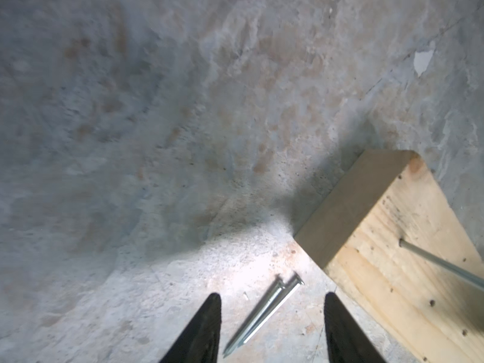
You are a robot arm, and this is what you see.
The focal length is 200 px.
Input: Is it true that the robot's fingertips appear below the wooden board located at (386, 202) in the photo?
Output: yes
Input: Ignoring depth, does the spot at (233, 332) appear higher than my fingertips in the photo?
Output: no
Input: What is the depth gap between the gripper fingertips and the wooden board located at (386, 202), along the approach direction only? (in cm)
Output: 2.8 centimetres
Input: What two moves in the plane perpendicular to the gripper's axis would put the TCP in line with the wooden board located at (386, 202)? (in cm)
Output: 5.9 centimetres to the right, 3.2 centimetres up
